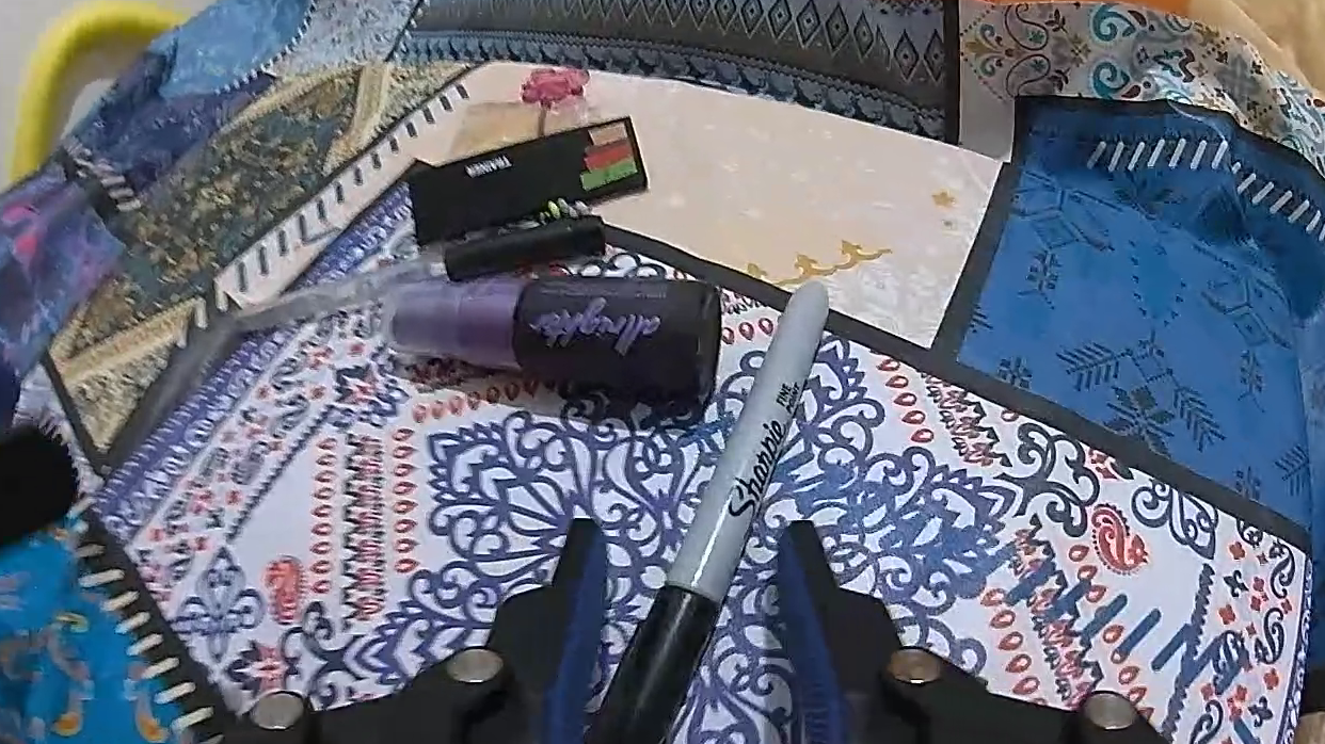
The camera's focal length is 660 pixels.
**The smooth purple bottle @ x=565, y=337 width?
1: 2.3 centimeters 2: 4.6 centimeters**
1

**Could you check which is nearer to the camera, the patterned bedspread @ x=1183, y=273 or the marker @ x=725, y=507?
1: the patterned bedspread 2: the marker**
2

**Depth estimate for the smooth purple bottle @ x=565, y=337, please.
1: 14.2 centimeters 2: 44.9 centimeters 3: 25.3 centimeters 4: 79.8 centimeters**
1

